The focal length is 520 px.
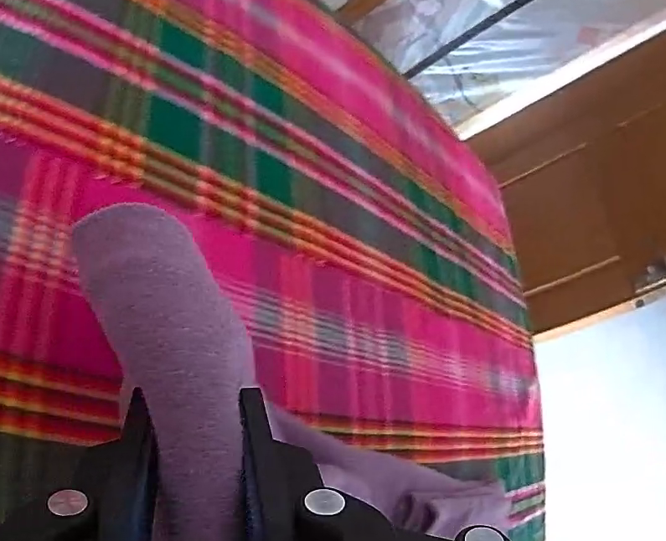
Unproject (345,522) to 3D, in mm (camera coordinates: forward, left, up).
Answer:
(79, -4, -42)

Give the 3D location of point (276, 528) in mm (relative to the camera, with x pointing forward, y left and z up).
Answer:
(80, 8, -44)

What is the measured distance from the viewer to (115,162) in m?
0.24

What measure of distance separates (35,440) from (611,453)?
1.55 metres

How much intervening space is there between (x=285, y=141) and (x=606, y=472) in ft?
4.65

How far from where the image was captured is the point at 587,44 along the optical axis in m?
1.73

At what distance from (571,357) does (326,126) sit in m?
1.43

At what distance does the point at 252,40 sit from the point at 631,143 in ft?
5.00

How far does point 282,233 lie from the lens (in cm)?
32.3

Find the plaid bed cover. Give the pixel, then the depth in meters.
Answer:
[39, 129], 0.206 meters

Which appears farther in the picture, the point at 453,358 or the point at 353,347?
the point at 453,358

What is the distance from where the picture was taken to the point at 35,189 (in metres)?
0.20

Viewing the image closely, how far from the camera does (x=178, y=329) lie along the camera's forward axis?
0.12 meters

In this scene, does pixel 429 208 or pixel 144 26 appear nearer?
pixel 144 26

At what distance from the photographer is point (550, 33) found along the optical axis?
5.640ft

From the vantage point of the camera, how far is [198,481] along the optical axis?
0.322ft

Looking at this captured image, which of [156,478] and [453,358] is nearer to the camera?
[156,478]

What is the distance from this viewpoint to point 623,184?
4.572 feet
